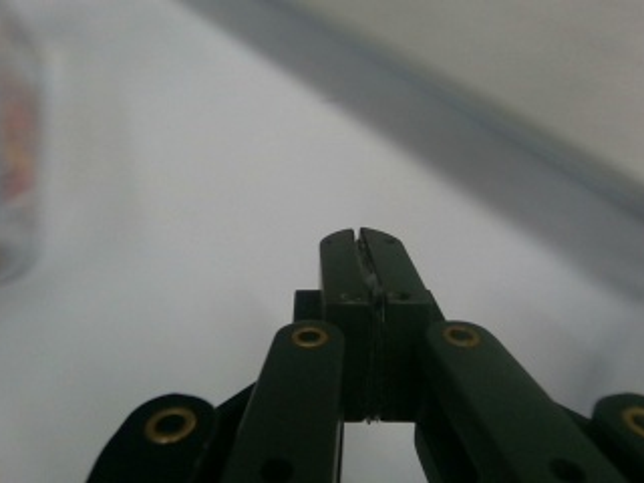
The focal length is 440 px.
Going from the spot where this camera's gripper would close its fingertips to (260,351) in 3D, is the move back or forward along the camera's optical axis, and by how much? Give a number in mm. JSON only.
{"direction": "forward", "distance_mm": 62}

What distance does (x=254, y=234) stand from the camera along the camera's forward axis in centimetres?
20.1

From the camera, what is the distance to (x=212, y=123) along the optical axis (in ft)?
0.785

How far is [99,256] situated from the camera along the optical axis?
0.667ft

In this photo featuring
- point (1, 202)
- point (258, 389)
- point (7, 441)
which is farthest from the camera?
point (1, 202)

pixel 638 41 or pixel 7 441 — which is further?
pixel 638 41

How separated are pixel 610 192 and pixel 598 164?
1.3 centimetres

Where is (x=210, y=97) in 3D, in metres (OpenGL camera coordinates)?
(-0.064, 0.083, -0.250)

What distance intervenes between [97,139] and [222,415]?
0.744 feet

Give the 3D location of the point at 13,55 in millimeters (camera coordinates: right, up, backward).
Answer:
(-181, 109, -253)

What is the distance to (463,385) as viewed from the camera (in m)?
0.061

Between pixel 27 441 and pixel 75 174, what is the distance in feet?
0.430

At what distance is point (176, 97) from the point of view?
0.253 meters

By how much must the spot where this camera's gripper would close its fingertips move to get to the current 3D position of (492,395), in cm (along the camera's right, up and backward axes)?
(1.5, -1.4, 5.4)

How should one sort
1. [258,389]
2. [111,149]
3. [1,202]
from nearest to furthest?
[258,389] → [1,202] → [111,149]

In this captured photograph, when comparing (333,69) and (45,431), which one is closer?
(45,431)

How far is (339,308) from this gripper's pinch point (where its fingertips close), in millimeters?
35

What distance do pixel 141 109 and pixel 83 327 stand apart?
0.427 ft

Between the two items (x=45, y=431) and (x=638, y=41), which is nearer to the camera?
(x=45, y=431)

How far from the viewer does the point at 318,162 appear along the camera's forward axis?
0.718ft

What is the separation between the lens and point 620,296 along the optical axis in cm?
17.1

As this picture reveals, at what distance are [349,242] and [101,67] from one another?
0.808ft

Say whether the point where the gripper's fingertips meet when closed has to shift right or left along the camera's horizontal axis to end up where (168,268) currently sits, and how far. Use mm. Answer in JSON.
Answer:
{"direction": "left", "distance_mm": 77}

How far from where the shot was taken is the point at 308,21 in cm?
26.5

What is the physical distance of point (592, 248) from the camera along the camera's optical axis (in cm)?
18.2

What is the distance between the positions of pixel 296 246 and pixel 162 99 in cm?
13.1

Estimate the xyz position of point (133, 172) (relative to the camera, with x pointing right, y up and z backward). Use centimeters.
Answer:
(-9.8, 3.6, -22.8)
